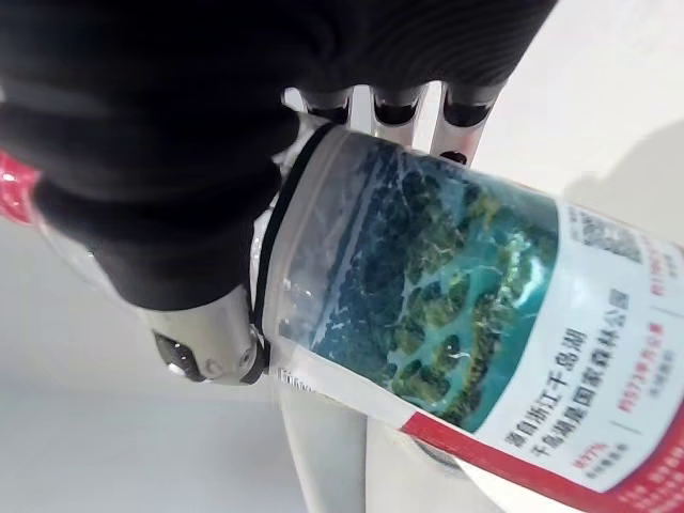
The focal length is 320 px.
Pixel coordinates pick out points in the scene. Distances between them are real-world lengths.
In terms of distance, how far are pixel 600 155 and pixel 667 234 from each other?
5.7 centimetres

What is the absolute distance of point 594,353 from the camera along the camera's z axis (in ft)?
0.21

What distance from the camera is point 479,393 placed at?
7.0 cm

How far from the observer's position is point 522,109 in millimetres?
232

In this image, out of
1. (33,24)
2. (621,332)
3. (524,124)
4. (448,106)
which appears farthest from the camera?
(524,124)

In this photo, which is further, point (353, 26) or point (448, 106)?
point (448, 106)

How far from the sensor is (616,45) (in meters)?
0.16

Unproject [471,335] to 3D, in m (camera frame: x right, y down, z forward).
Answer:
(0.030, 0.014, 0.069)

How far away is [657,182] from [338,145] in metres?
0.15

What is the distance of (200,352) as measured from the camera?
73 mm

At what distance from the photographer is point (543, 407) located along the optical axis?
67mm

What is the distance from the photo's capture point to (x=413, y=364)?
0.243 feet

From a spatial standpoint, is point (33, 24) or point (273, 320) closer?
point (33, 24)

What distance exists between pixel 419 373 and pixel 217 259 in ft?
0.17

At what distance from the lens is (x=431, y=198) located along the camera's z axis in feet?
0.25

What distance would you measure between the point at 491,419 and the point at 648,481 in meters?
0.04

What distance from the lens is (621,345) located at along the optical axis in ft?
0.21

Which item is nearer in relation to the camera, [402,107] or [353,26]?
[353,26]

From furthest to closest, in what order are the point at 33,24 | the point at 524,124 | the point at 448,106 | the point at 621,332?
the point at 524,124, the point at 448,106, the point at 621,332, the point at 33,24

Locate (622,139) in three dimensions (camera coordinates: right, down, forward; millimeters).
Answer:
(142, -62, 156)

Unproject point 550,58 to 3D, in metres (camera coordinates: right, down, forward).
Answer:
(0.140, -0.133, 0.206)

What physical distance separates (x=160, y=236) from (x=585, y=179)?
0.698 ft

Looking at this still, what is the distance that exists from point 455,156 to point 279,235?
78mm
